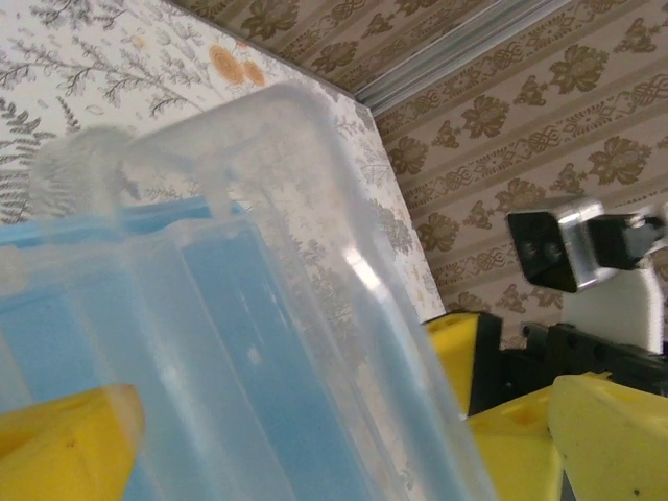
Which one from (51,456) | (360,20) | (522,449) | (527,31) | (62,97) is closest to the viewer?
(51,456)

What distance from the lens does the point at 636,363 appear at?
148 millimetres

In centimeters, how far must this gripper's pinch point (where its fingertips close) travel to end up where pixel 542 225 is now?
13.8

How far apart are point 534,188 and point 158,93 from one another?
1.732ft

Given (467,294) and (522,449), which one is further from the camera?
(467,294)

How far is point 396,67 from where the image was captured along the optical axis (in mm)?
659

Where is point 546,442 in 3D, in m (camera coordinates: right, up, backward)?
(0.062, -0.057, -0.120)

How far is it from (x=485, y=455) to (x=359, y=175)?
46.0 cm

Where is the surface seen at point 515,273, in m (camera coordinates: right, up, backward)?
(0.276, -0.035, -0.630)

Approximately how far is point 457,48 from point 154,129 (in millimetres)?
514

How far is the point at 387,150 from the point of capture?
0.720 metres

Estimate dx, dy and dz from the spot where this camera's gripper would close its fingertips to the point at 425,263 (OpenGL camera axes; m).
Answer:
(0.135, 0.015, -0.543)

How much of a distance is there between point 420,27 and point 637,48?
28.5 cm

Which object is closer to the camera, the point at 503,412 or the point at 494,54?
the point at 503,412

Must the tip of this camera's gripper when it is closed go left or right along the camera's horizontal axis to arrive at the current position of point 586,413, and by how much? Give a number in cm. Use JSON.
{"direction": "right", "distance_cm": 4.8}

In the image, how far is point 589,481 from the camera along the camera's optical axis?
8.0cm

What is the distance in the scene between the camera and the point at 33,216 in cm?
19.9

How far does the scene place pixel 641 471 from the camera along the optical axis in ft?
0.218

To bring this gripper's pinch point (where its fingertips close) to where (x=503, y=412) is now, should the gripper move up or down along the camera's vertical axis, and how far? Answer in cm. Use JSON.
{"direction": "down", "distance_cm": 2.1}

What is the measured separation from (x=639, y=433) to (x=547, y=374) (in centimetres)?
14.6

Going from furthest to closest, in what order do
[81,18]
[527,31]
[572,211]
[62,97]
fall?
[527,31] → [81,18] → [62,97] → [572,211]

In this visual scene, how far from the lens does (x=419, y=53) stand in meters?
0.638

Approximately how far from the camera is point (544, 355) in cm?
20.7

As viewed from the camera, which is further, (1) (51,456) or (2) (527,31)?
(2) (527,31)

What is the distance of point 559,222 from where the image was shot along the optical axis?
0.573ft

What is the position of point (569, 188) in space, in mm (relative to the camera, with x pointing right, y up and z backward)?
(335, 91, -583)

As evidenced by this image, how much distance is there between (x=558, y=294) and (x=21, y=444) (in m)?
0.654
